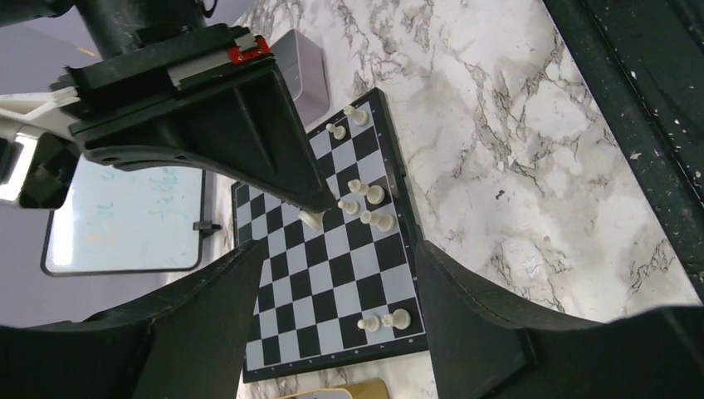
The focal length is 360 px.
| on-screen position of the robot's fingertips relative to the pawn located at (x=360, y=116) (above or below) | below |
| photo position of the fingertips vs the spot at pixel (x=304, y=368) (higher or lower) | higher |
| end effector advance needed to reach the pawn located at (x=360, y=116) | 25 cm |
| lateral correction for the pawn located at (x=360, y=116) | right |
